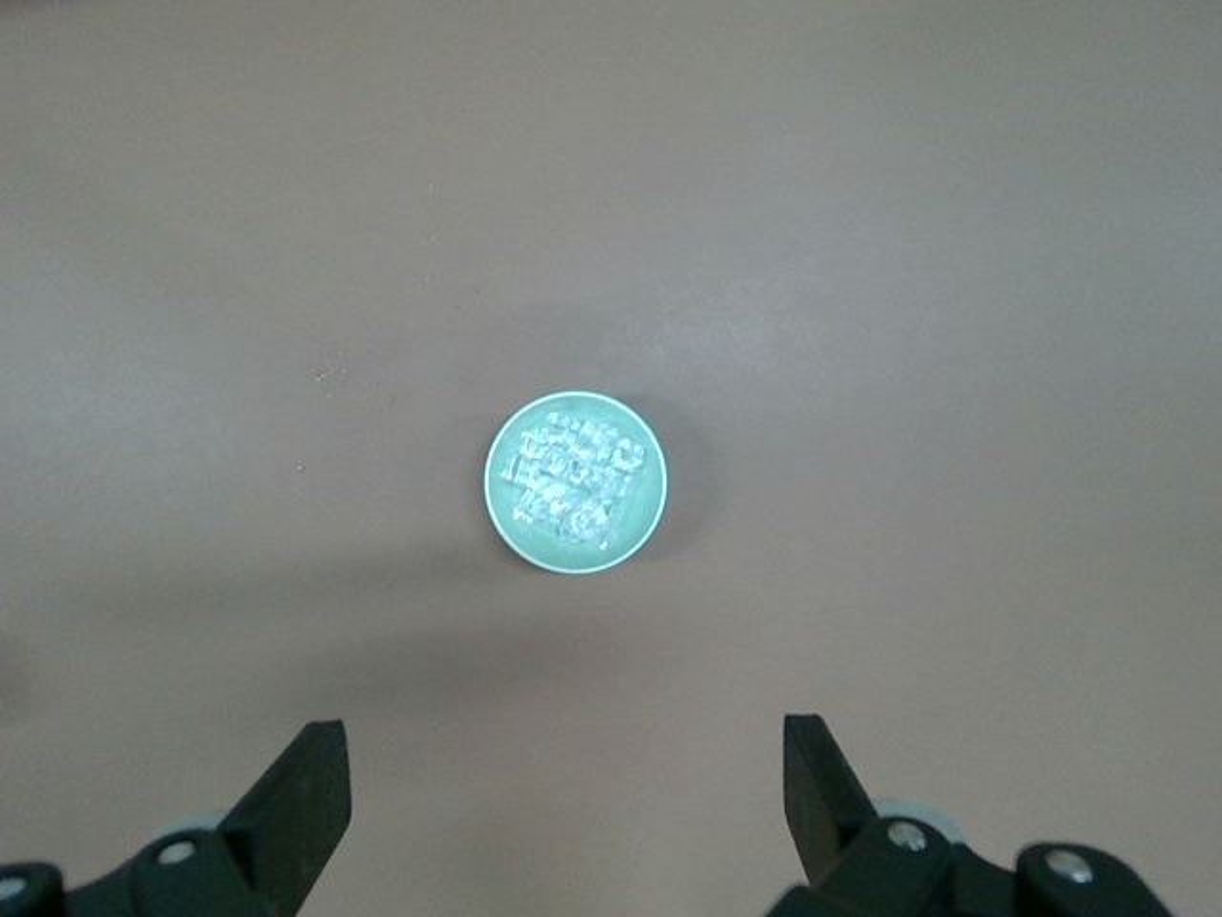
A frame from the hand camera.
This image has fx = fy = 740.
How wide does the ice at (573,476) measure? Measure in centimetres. 9.1 cm
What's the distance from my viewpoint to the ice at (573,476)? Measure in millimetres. 573 mm
